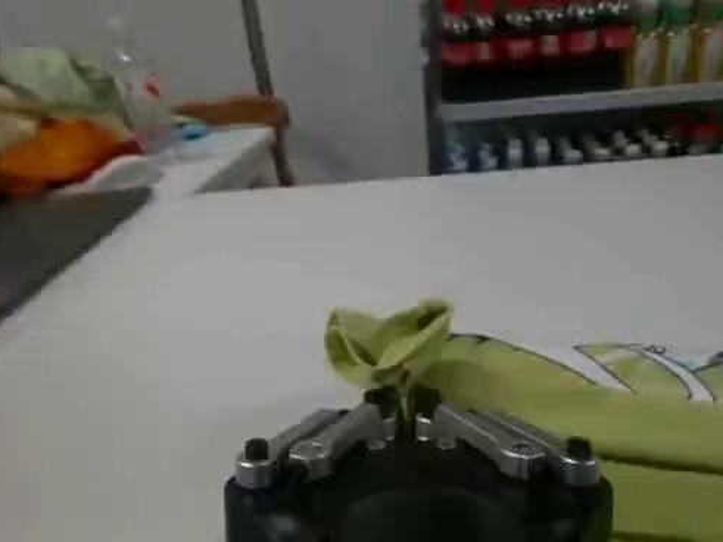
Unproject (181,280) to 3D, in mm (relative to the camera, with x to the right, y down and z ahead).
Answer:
(-163, 9, 446)

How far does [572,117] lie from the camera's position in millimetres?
1415

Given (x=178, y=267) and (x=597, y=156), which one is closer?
(x=178, y=267)

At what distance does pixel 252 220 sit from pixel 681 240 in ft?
1.38

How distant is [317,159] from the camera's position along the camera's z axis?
6.448ft

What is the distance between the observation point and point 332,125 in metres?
1.89

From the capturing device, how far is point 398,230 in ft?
1.57

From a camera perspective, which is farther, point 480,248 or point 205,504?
point 480,248

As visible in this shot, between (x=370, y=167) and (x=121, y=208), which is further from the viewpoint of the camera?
(x=370, y=167)

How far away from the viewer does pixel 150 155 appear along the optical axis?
0.83m

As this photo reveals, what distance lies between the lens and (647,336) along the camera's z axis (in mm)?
296

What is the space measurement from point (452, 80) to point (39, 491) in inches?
49.26

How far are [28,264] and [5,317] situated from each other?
9.3 centimetres

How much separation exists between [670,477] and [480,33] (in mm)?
1187

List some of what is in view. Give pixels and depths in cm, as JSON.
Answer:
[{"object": "counter", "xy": [489, 251], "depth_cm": 41.9}, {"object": "T-shirt", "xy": [666, 405], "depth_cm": 24.0}]

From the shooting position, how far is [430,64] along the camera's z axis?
3.658 ft

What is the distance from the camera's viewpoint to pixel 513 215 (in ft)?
1.56

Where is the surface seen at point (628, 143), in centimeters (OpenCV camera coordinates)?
(71.0, -33.9, 127.4)
